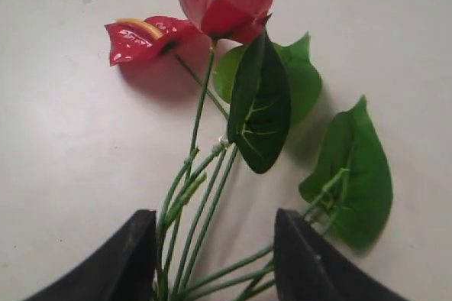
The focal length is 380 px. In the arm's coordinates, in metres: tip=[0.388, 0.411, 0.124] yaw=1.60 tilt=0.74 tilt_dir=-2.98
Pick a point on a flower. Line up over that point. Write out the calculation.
Flower: pixel (137, 40)
Going straight down, the gripper lands at: (238, 261)
Offset right in the image ≈ -0.080 m
Offset up in the image ≈ 0.169 m
Image right, in the arm's axes = (cos(yaw), sin(yaw)) = (cos(1.60), sin(1.60)) = (-0.029, 1.000)
Image up, in the arm's axes = (-sin(yaw), cos(yaw)) = (-1.000, -0.029)
Move = offset right · image right + offset up · image up = -0.080 · (-0.029, 1.000) + 0.169 · (-1.000, -0.029) = (-0.167, -0.085) m
New position = tip + move = (0.388, 0.411) + (-0.167, -0.085) = (0.221, 0.326) m
Distance to move = √((-0.167)² + (-0.085)²) = 0.187 m
Lined up to begin with (within 0.02 m)? 0.187 ≥ 0.02, so no
